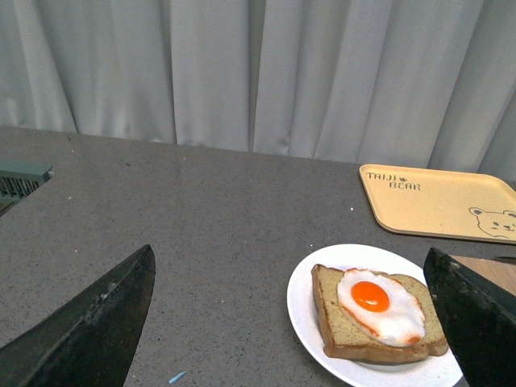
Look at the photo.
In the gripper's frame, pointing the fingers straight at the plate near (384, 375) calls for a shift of 4 inches right and 9 inches down.
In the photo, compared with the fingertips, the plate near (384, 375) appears lower.
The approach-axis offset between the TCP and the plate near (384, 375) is 4 inches.
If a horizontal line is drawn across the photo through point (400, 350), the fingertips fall above it.
